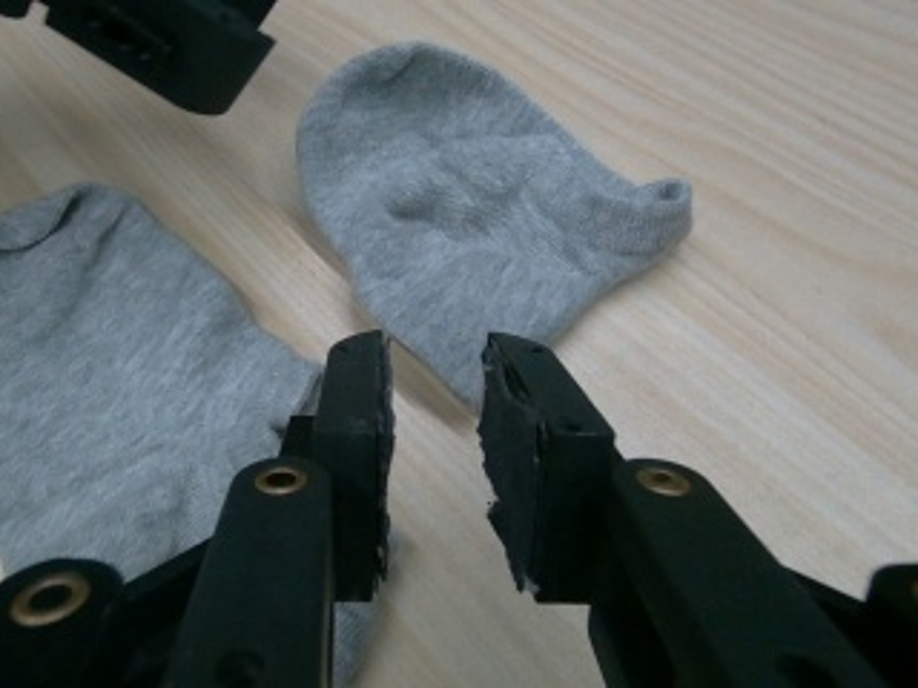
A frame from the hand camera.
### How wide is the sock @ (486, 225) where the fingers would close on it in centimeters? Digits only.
9.0

